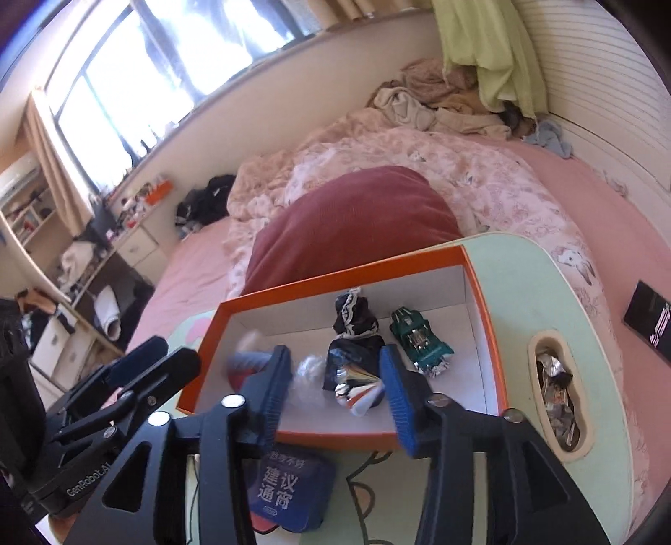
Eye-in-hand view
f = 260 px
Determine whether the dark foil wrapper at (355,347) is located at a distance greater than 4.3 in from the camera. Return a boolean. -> true
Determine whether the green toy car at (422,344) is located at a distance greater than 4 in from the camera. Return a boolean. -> true
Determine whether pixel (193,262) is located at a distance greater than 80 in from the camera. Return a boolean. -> false
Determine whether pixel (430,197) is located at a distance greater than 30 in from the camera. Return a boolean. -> false
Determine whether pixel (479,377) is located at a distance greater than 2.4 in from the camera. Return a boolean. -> true
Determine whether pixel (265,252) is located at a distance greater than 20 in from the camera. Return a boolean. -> false
